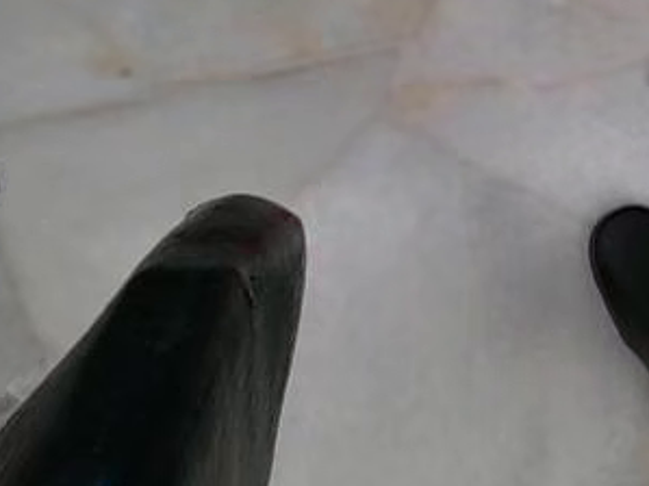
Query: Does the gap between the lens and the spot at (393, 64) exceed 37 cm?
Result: Yes
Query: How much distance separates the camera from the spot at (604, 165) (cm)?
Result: 62.2 cm
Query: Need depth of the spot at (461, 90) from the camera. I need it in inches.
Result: 25.1 in
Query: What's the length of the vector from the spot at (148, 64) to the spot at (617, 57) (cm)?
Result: 35.4 cm
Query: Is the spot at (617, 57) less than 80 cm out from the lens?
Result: Yes
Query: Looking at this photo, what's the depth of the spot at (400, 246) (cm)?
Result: 65.5 cm
